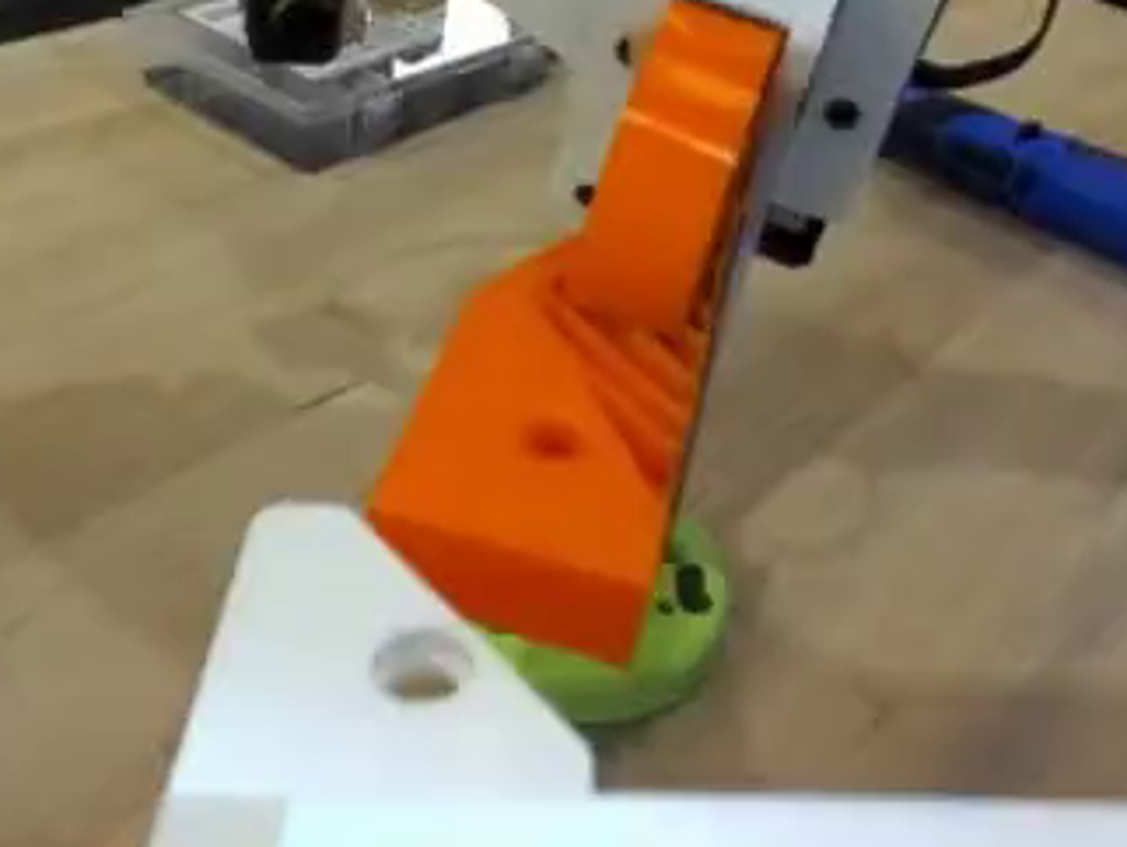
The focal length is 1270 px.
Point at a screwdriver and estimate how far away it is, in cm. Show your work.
Location: (1093, 197)
Opposite edges: (1076, 243), (1111, 156)
Span in the image = sqrt((1111 - 1076)^2 + (243 - 156)^2) = 94 px
Real span ≈ 4.3 cm
Distance = focal length * real span / span in the image = 1270 * 4.3 / 94 = 58.1 cm
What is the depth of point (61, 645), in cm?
33.9
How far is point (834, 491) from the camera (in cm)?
43.8
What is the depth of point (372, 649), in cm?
10.7
